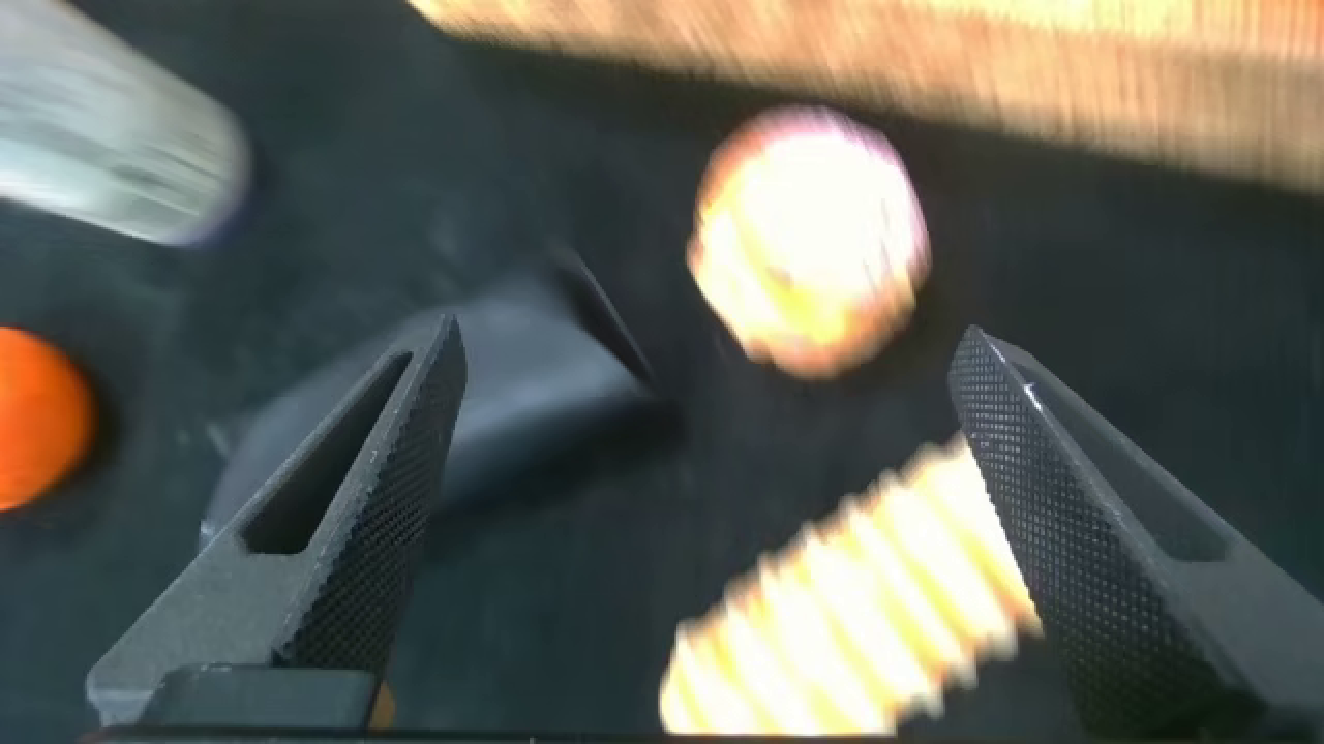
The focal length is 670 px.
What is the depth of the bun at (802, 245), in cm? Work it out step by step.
Physical span ≈ 7.1 cm
Endpoints: (717, 312), (903, 168)
Span in pixels = √((903 - 717)² + (312 - 168)²) = 235 px
Distance = focal length · physical span / span in pixels = 670 · 7.1 / 235 = 20.2 cm
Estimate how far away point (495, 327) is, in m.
0.23
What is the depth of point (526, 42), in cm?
26.4
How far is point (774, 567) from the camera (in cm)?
24.3
